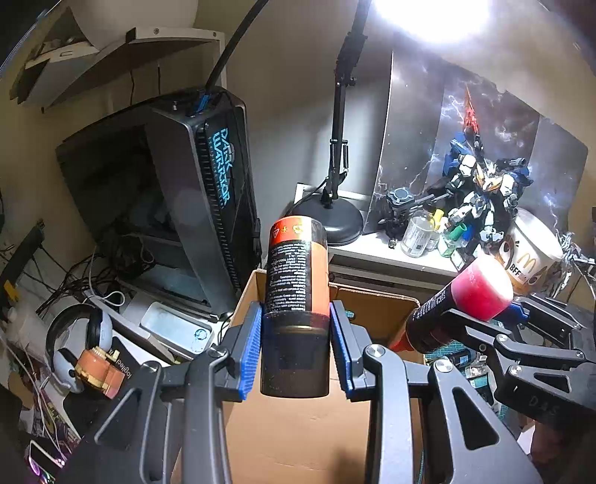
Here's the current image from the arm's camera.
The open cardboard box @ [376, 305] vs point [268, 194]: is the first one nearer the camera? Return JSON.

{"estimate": true}

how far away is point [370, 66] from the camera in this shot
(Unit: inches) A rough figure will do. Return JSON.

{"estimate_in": 13}

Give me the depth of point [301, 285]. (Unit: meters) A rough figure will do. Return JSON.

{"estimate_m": 0.11}

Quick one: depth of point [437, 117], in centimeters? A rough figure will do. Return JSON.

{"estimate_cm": 34}

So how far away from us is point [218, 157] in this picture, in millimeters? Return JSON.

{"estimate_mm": 318}

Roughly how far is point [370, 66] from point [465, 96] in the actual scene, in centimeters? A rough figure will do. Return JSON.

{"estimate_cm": 20}

